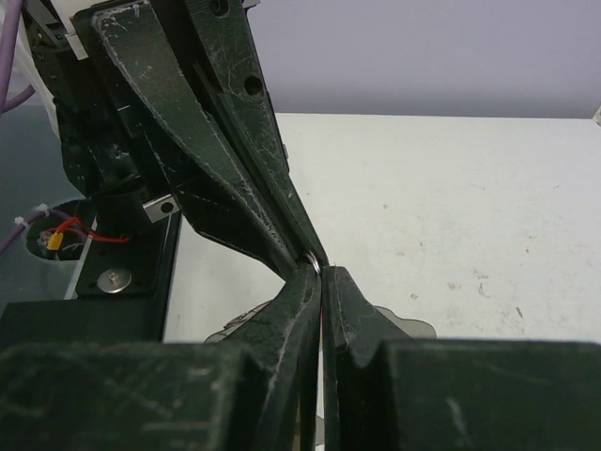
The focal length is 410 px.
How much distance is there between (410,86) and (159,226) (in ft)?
1.563

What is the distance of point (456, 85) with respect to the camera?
0.689 metres

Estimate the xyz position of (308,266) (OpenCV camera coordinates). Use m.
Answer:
(0.003, 0.015, 0.149)

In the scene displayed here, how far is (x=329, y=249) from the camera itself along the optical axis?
0.450 meters

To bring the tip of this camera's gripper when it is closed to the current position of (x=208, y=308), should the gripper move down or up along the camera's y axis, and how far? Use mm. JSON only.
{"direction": "down", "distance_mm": 60}

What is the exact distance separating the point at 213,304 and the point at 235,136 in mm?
261

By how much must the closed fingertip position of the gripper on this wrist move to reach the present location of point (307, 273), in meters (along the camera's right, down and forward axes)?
(-0.005, -0.002, -0.015)

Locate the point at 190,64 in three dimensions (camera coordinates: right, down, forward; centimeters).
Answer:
(-4.3, -6.4, 16.4)

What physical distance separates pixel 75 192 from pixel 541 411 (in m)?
0.543

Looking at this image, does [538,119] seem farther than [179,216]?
Yes

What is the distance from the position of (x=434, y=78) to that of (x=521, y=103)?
190mm

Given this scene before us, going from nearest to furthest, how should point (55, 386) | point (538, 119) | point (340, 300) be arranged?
point (55, 386)
point (340, 300)
point (538, 119)

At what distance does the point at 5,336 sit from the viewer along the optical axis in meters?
0.357

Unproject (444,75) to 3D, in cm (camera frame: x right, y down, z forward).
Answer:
(24.4, -25.4, 67.2)

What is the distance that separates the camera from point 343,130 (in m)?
0.632

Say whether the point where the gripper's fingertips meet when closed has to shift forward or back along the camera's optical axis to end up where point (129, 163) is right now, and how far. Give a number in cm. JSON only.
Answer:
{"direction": "forward", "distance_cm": 21.0}

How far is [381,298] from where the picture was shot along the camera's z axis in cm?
40.6

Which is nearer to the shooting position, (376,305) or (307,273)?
(307,273)

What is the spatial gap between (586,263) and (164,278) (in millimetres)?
468

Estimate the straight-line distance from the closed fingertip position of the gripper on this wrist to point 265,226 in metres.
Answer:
0.028

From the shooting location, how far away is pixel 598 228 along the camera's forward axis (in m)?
0.497

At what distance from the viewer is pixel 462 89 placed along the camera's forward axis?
27.31 inches

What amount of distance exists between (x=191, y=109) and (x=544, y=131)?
0.696 m

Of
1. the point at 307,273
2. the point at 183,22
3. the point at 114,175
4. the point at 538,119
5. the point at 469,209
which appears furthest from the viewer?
the point at 538,119

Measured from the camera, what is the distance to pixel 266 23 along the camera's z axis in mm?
596

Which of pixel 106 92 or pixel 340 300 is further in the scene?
pixel 106 92

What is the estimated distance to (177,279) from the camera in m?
0.412
